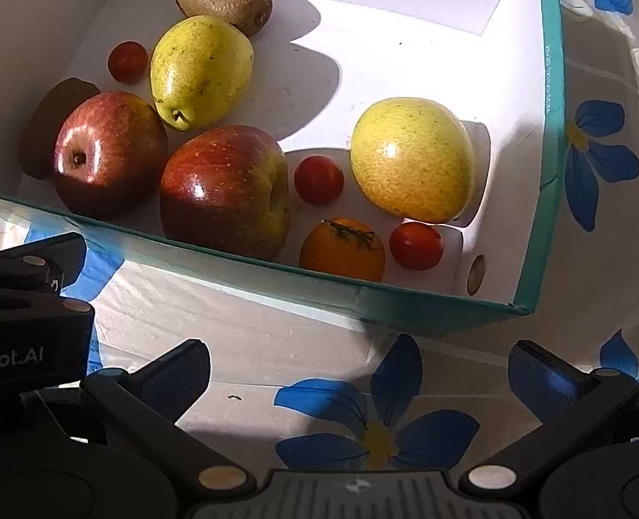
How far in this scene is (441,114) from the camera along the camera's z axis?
0.671 ft

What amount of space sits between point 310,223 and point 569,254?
15.3 centimetres

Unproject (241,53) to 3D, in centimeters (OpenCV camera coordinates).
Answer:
(-4.3, -10.7, 22.2)

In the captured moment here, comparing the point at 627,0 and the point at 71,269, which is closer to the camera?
the point at 71,269

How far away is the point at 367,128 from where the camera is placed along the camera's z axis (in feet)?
0.696

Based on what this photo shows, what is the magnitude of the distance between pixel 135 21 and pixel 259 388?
0.855 ft

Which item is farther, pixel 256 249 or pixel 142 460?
pixel 256 249

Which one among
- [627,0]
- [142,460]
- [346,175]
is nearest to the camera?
[142,460]

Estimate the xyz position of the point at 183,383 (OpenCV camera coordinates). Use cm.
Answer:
(-3.5, 3.2, 11.1)

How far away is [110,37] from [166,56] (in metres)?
0.115

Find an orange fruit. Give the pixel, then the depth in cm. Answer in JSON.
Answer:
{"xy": [342, 249], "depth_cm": 20.8}

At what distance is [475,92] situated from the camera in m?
0.265

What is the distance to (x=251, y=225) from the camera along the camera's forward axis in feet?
0.624

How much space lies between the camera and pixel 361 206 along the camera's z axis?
24.3cm

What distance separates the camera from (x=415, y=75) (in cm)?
26.7

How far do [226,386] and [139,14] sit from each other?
0.853ft

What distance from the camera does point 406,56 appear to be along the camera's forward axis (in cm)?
27.0

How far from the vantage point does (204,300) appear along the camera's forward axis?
241 mm
